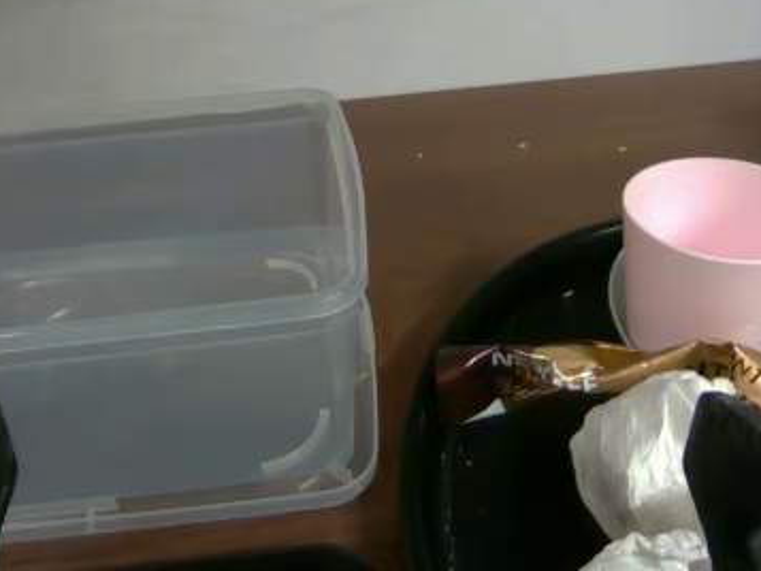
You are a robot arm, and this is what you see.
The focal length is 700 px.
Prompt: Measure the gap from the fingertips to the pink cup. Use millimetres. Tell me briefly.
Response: About 269 mm straight-line.

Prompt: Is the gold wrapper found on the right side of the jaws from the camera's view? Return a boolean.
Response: True

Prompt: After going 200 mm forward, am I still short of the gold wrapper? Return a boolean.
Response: False

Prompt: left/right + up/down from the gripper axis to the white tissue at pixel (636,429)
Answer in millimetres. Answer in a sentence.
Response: Shift 98 mm right and 108 mm down.

